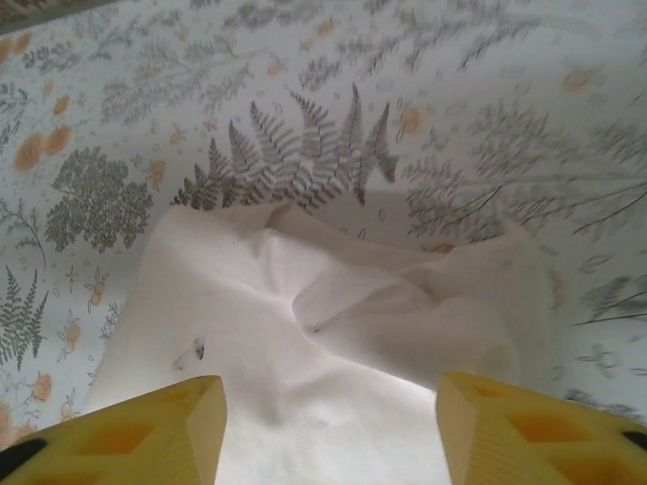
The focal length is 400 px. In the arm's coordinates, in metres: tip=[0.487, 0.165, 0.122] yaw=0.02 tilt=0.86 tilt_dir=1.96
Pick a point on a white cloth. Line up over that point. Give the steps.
White cloth: pixel (319, 323)
Spot straight below the gripper: (395, 387)
Error right in the image: about -0.024 m
Error up in the image: about 0.022 m
Image right, in the arm's axes = (cos(yaw), sin(yaw)) = (cos(0.02), sin(0.02)) = (1.000, 0.020)
Image up, in the arm's axes = (-sin(yaw), cos(yaw)) = (-0.020, 1.000)
Move = error right * image right + error up * image up = -0.024 * (1.000, 0.020) + 0.022 * (-0.020, 1.000) = (-0.024, 0.022) m
New position = tip + move = (0.487, 0.165) + (-0.024, 0.022) = (0.463, 0.187) m
Distance to move = sqrt((-0.024)^2 + 0.022^2) = 0.033 m
Lined up already (within 0.02 m)? 0.033 >= 0.02, so no
